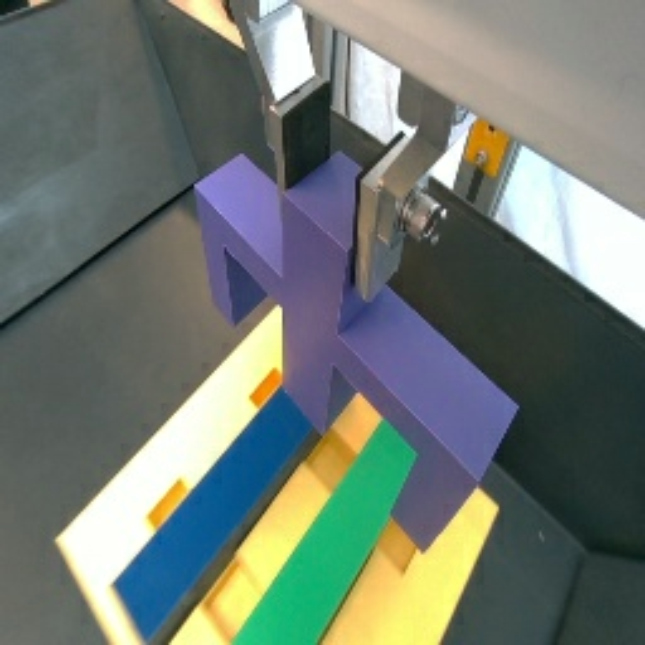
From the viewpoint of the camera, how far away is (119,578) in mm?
242

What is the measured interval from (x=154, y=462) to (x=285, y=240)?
0.705 feet

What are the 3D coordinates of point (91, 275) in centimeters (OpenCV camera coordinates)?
(-26.1, -4.1, 45.6)

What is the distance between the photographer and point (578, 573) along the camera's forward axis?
1.088 ft

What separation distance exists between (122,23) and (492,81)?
0.556m

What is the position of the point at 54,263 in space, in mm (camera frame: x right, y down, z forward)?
(-295, -50, 440)

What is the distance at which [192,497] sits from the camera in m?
0.267

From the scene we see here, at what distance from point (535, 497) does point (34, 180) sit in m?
0.573

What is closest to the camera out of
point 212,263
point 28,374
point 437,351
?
point 437,351

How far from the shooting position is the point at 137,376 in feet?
1.308

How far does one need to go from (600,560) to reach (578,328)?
15.2 centimetres

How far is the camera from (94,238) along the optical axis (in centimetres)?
46.3

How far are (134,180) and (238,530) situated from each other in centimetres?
37.2

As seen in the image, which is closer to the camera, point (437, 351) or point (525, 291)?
point (437, 351)

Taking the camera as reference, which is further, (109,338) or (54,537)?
(109,338)

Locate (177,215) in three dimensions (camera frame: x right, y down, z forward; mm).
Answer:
(-179, -104, 509)

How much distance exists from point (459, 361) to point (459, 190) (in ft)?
0.831

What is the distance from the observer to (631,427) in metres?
0.287

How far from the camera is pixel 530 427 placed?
34.1 cm

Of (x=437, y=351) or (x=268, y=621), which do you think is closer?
(x=437, y=351)

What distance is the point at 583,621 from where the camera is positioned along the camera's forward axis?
30.0cm

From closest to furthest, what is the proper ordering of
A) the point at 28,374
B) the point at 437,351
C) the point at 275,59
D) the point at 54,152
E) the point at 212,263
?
the point at 275,59
the point at 437,351
the point at 212,263
the point at 28,374
the point at 54,152

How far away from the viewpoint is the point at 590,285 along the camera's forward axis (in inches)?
13.16
